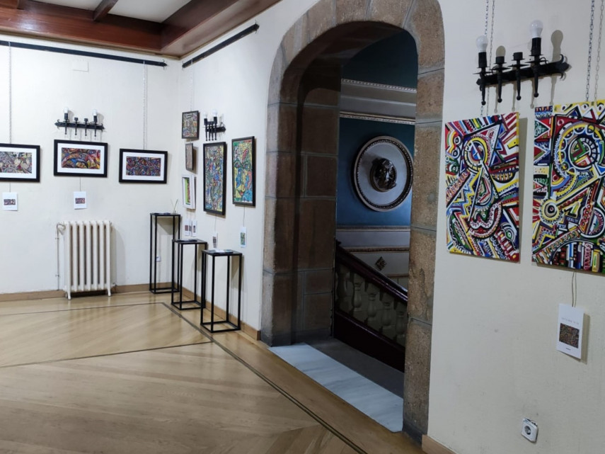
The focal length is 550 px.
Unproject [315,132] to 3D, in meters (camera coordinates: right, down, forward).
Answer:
(0.12, -0.86, 5.02)

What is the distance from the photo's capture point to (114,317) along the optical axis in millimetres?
5870

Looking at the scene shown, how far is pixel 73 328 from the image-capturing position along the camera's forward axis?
5.42m

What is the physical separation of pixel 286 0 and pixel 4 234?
4229 mm

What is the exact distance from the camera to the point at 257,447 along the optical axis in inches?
123

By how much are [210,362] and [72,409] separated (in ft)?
3.93

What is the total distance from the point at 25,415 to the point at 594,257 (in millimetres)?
3298

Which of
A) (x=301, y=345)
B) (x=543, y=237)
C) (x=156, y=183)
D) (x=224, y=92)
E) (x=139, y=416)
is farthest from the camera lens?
(x=156, y=183)

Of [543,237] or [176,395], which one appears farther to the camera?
[176,395]

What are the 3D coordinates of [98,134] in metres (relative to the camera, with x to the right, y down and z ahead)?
(-2.49, -1.13, 6.85)

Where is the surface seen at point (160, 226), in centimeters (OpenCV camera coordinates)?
(-185, -1, 727)

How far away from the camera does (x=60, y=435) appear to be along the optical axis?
321 centimetres

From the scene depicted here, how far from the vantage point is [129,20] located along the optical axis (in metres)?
6.76

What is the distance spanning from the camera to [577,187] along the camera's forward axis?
2.25 m

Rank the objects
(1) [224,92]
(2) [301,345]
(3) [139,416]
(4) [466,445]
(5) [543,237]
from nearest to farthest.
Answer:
(5) [543,237] < (4) [466,445] < (3) [139,416] < (2) [301,345] < (1) [224,92]

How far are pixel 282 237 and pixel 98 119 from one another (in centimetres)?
331

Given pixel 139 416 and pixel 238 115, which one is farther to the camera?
pixel 238 115

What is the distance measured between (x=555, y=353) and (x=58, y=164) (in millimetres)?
5953

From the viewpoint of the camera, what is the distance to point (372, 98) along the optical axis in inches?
291

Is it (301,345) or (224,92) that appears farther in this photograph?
(224,92)

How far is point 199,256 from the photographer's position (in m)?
6.58

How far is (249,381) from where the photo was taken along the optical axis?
4121 millimetres

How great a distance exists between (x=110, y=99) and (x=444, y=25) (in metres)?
5.02
